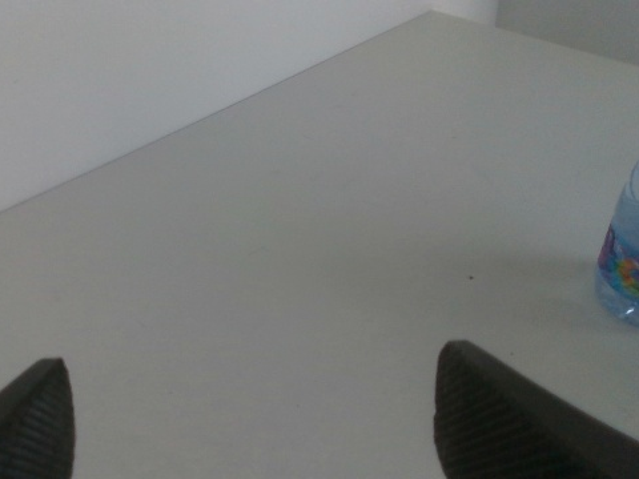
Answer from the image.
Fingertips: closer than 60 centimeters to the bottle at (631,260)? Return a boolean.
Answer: True
